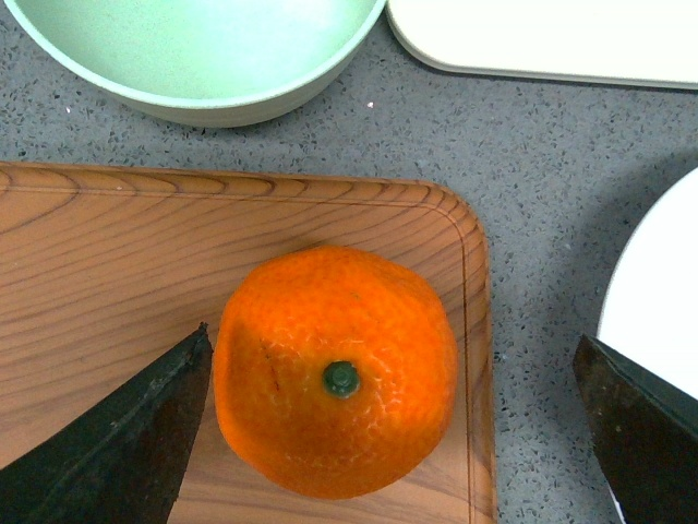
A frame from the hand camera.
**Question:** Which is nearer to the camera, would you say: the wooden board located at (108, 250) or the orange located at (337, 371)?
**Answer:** The orange.

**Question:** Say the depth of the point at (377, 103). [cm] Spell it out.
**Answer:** Twenty centimetres.

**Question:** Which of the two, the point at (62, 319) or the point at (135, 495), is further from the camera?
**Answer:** The point at (62, 319).

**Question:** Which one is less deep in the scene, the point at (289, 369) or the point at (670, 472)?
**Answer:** The point at (670, 472).

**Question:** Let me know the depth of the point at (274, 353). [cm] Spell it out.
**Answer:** Ten centimetres.

